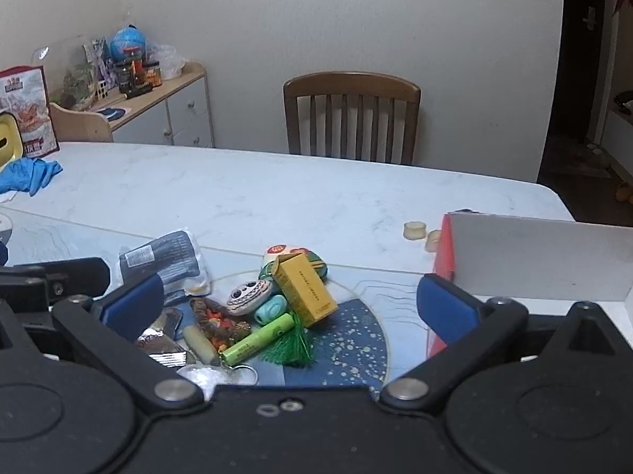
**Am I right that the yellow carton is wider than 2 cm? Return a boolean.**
True

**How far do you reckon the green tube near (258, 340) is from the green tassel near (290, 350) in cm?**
The distance separating the green tube near (258, 340) and the green tassel near (290, 350) is roughly 3 cm.

